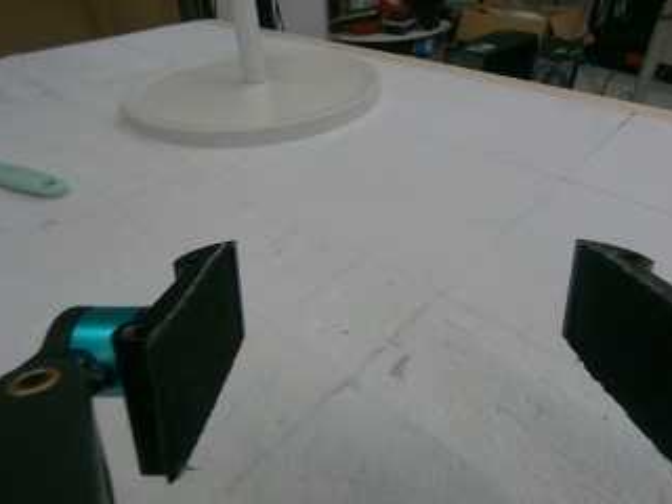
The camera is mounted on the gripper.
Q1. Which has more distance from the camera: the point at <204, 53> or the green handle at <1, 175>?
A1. point at <204, 53>

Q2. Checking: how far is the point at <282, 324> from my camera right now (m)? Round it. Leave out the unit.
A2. 0.17

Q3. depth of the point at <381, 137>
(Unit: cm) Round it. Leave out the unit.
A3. 31

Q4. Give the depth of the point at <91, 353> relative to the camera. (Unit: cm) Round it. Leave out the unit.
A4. 7

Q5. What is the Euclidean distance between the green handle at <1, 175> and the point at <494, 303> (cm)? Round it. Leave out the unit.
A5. 29

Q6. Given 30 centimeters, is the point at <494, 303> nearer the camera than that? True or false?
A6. true

